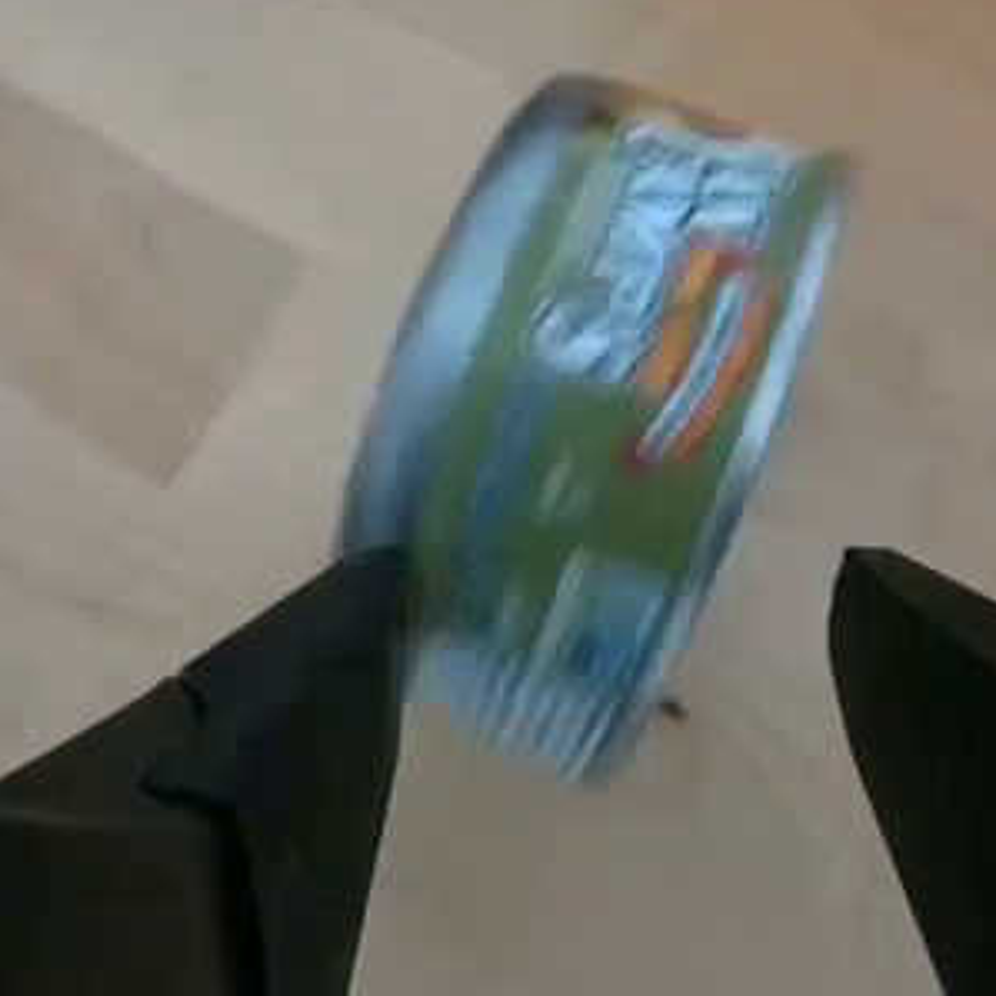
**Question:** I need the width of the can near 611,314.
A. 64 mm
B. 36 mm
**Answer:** B.

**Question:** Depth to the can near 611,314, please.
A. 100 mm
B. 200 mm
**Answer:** A.

